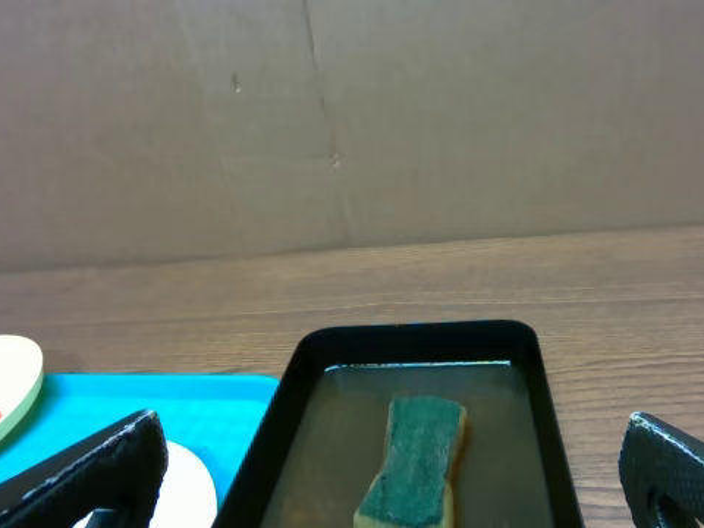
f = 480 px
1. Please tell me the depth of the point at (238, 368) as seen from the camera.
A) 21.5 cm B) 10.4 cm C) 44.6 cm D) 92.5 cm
C
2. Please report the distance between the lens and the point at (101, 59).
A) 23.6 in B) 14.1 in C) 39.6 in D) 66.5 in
A
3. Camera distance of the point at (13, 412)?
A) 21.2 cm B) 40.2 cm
B
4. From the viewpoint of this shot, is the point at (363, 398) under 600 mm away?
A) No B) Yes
B
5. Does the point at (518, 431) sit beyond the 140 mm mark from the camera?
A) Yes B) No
A
